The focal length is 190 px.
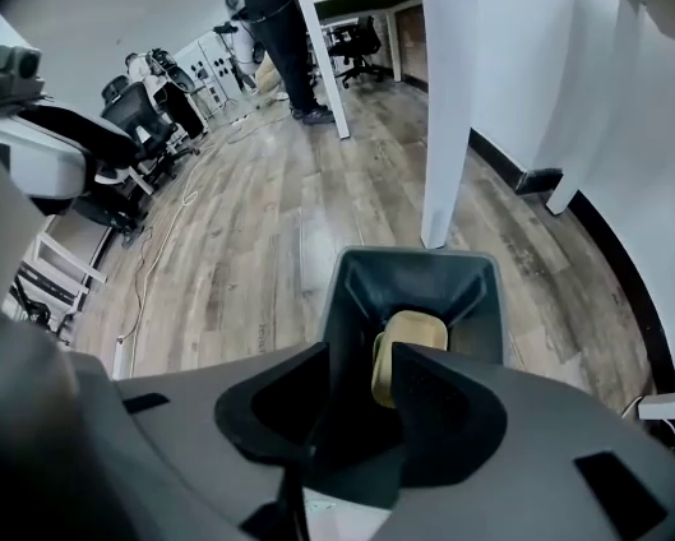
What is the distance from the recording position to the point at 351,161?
0.796 metres

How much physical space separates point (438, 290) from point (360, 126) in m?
1.121

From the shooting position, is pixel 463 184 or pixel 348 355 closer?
pixel 348 355

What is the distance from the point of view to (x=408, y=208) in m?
0.591

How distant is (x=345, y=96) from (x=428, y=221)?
172.3 centimetres

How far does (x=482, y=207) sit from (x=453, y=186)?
333 mm

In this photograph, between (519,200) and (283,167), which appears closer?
(519,200)

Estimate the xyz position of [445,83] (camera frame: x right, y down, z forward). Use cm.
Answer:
(13.7, -24.2, 15.7)

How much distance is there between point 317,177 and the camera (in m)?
0.801

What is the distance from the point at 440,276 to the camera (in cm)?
22.6

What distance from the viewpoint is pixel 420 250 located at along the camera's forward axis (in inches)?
7.97

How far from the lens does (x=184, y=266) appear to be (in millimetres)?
787

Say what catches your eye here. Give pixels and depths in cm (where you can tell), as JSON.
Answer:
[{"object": "bin", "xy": [412, 262], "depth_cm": 21.9}, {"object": "container", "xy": [411, 338]}]

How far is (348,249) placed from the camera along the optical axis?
0.229 metres

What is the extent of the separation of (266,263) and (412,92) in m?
1.733

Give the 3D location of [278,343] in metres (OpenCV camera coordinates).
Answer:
(-0.163, 0.203, 0.518)

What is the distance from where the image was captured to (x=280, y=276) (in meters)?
0.614

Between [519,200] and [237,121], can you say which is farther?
[237,121]
